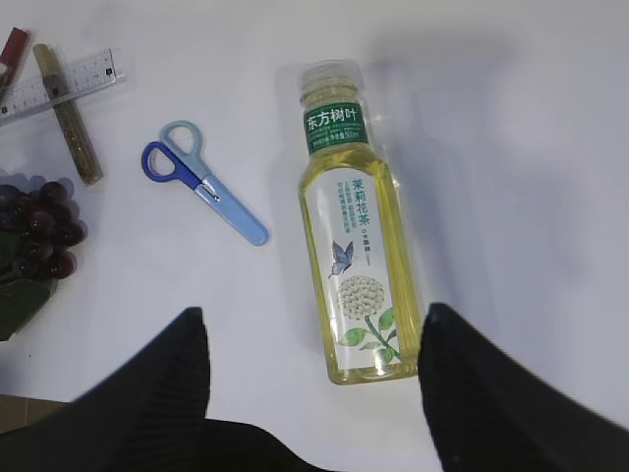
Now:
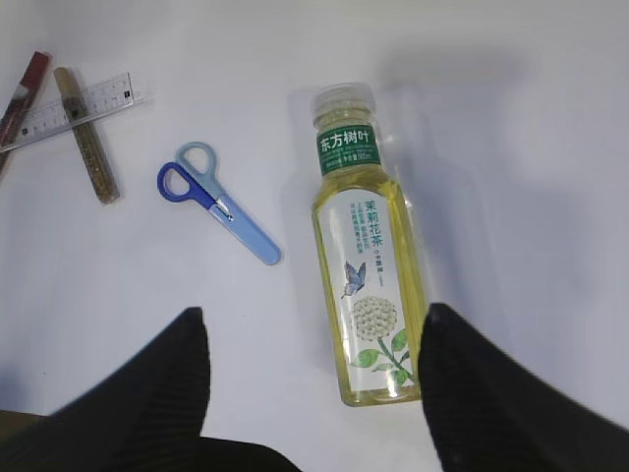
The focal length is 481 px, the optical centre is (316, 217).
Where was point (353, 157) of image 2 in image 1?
[340, 136]
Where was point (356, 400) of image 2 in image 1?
[343, 379]
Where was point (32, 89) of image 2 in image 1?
[12, 67]
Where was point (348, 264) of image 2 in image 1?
[335, 243]
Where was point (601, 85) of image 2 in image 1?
[590, 62]
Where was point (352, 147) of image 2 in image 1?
[339, 126]
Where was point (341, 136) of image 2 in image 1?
[328, 114]
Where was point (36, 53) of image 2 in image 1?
[15, 29]
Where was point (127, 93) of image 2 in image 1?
[109, 71]
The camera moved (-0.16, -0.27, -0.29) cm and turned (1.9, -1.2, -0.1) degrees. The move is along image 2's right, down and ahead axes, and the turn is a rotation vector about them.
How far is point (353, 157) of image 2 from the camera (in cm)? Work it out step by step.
In image 1: (340, 136)
Lens distortion: small
With the camera's turn undone = (340, 136) rotated by (-1.9, 1.2, 0.1) degrees = (350, 152)
Disparity in y = 152 - 157 = -5 px, too small to triangulate
Depth ≈ 31.0 cm
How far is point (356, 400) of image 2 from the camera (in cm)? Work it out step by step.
In image 1: (343, 379)
Lens distortion: small
With the camera's turn undone = (343, 379) rotated by (-1.9, 1.2, 0.1) degrees = (353, 397)
Disparity in x = 353 - 356 = -3 px, too small to triangulate
Depth ≈ 28.2 cm
